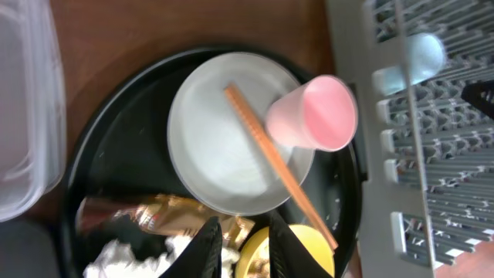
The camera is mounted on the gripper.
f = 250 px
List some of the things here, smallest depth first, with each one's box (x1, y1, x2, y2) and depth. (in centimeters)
clear plastic container: [0, 0, 66, 222]; 13.9 cm
brown snack wrapper: [76, 195, 254, 250]; 24.4 cm
black round tray: [61, 46, 362, 278]; 25.1 cm
pink cup: [266, 75, 357, 151]; 28.5 cm
white plate: [167, 53, 314, 215]; 28.8 cm
orange stick: [225, 83, 338, 252]; 29.5 cm
yellow bowl: [235, 225, 335, 278]; 29.7 cm
light blue cup: [373, 33, 447, 96]; 31.1 cm
metal dish rack: [327, 0, 494, 278]; 45.2 cm

